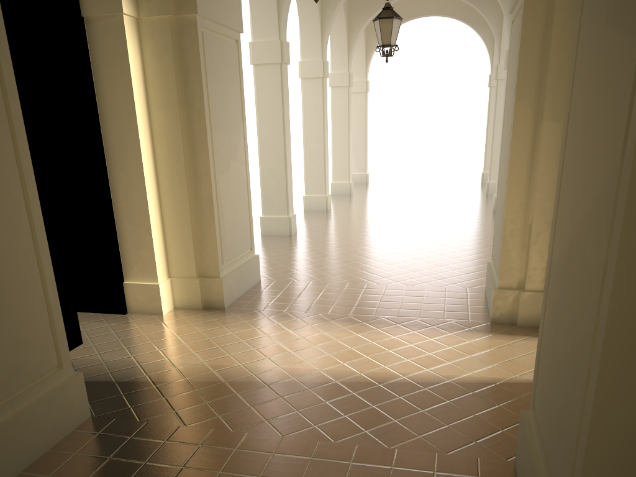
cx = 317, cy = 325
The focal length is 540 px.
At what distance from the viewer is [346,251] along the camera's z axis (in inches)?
421

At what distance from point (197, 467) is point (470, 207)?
44.7ft

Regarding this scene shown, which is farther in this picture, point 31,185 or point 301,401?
point 301,401

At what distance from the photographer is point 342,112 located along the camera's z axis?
728 inches

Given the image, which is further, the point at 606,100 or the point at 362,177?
the point at 362,177

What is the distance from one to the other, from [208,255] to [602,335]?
19.3ft

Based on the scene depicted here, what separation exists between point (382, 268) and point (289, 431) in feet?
17.9

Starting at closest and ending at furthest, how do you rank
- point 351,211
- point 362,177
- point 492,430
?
point 492,430, point 351,211, point 362,177

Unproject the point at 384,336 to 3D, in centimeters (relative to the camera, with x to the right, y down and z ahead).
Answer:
(77, 14, 632)

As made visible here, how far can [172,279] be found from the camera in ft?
24.3

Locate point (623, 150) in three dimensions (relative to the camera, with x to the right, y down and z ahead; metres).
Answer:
(1.12, -0.64, 1.99)

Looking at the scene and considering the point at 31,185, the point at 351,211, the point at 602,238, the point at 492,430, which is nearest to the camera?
the point at 602,238

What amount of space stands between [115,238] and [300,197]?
1259 cm

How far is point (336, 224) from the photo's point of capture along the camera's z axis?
13635 mm

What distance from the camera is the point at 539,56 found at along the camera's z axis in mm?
5660

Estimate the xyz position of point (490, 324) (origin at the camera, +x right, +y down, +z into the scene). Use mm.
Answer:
(2097, -9, 6617)

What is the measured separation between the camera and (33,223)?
4.03m

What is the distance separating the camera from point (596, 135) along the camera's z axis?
237cm

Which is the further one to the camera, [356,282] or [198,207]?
[356,282]

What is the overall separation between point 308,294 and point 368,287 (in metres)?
0.96

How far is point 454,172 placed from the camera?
88.9 ft

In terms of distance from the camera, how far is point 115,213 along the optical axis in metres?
6.98

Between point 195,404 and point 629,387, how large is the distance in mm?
3631
